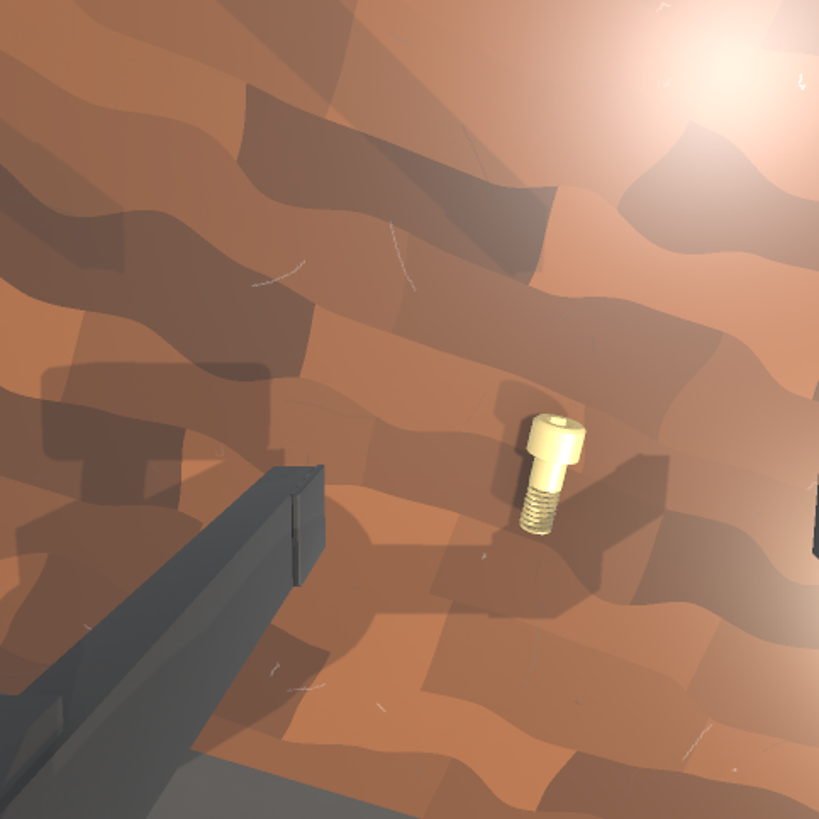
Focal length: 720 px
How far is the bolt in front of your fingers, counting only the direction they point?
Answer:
roughly 2.2 inches
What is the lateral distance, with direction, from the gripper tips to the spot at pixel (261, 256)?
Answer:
left 3.2 inches
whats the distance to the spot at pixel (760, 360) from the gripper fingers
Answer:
roughly 3.7 inches
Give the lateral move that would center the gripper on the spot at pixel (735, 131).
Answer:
right 2.0 inches
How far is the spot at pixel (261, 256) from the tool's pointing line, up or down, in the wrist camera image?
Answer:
up 2.1 inches
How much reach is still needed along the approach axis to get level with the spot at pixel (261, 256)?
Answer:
roughly 2.5 inches
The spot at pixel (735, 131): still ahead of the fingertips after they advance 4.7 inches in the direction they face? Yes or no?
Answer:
no
